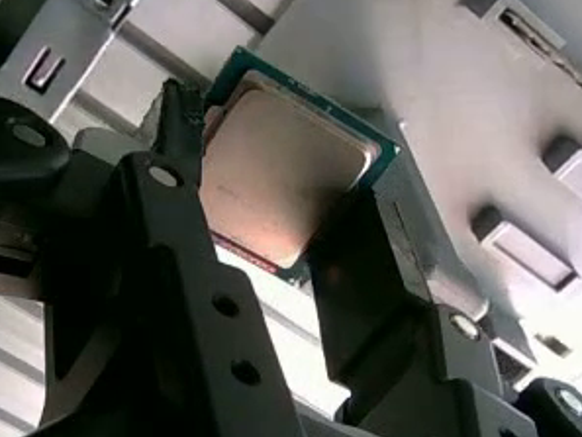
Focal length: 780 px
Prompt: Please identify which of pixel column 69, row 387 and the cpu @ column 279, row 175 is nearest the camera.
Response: pixel column 69, row 387

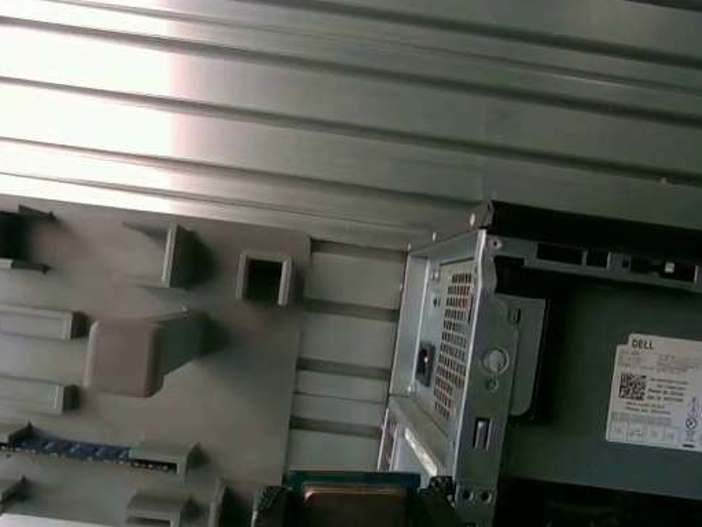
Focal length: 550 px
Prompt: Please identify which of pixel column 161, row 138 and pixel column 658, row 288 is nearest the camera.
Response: pixel column 658, row 288

